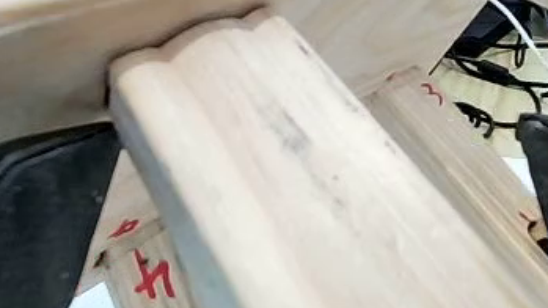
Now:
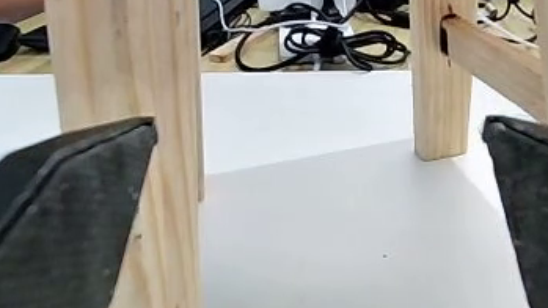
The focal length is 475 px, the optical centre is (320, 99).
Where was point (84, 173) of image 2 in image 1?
on the gripper
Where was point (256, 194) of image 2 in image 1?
hidden
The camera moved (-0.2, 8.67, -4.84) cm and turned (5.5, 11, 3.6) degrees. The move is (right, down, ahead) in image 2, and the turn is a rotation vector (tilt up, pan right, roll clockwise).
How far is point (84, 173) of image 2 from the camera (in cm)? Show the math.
In image 1: it moves with the camera, so can't triangulate
Depth ≈ 7.3 cm
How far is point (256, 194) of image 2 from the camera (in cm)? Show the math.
In image 1: hidden, so can't triangulate
Depth ≈ 32.9 cm
